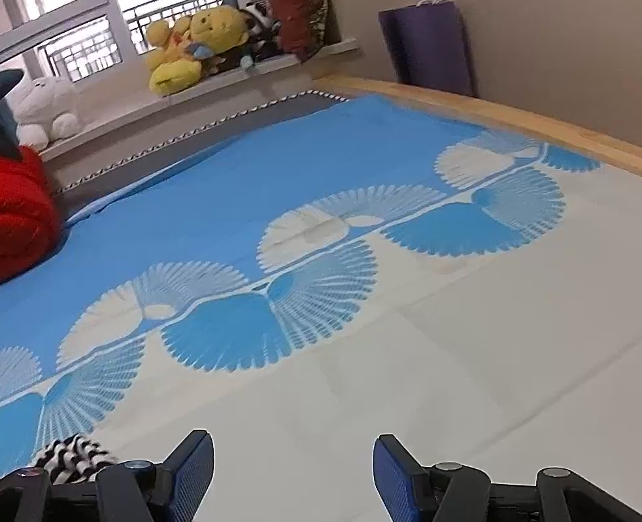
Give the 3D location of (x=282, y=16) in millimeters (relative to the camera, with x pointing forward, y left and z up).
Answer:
(1419, 110, 785)

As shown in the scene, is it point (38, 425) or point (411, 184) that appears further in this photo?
point (411, 184)

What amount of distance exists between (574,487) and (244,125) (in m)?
1.332

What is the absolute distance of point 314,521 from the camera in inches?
11.71

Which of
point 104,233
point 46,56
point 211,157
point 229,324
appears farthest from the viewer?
point 46,56

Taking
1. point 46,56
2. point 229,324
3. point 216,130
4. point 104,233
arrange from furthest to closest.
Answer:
point 46,56, point 216,130, point 104,233, point 229,324

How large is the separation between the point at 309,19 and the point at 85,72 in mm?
1196

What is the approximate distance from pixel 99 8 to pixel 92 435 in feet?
6.930

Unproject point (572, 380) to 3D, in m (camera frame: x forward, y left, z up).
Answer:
(0.346, -0.202, -0.088)

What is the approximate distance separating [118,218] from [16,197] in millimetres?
224

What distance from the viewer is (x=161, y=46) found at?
1446mm

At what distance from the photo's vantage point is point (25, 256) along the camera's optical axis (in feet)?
2.855

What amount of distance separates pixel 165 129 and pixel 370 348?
1175mm

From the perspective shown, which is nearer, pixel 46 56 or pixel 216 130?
pixel 216 130

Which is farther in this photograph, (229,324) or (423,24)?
(423,24)

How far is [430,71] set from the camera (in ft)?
4.234

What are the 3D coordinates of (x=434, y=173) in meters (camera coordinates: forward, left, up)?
(0.742, -0.176, 0.139)

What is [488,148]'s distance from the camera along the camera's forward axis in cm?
77.3

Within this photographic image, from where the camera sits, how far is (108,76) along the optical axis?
177.5 cm

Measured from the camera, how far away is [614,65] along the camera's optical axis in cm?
87.9

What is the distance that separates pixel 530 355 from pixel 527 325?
4.0 centimetres

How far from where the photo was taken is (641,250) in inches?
18.00

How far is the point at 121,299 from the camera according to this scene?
650mm
